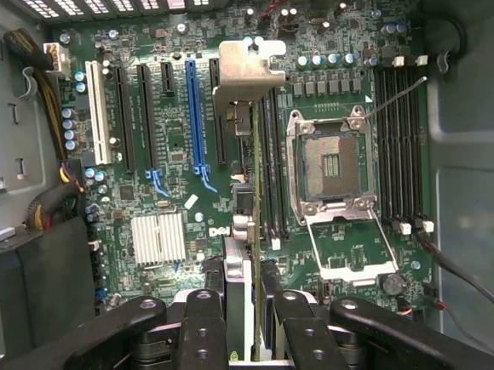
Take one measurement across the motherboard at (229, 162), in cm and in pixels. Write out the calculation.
Actual span ≈ 30.4 cm
Opposite edges: (85, 176), (427, 143)
Span in pixels = sqrt((427 - 85)^2 + (176 - 143)^2) = 344 px
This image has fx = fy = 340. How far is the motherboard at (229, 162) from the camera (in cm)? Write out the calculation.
Distance from the camera = focal length * actual span / span in pixels = 340 * 30.4 / 344 = 30.0 cm
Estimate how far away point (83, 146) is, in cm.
29.2
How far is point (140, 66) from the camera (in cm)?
28.1
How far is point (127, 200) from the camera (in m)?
0.297
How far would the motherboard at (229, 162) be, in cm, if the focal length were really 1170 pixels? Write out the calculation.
Distance from the camera = focal length * actual span / span in pixels = 1170 * 30.4 / 344 = 103.4 cm
